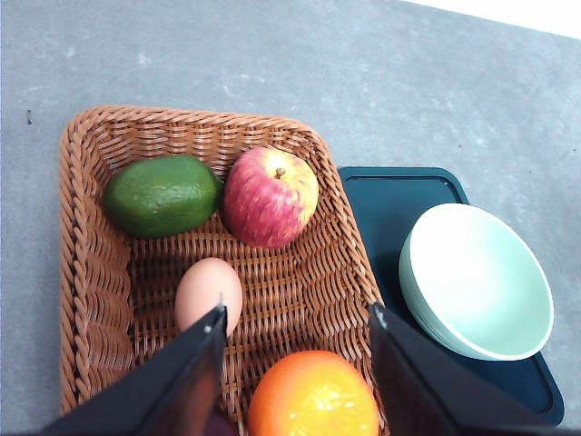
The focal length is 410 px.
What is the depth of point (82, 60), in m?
0.392
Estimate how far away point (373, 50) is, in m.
0.577
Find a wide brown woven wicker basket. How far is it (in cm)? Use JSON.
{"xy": [86, 273], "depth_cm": 23.7}
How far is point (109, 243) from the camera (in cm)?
27.7
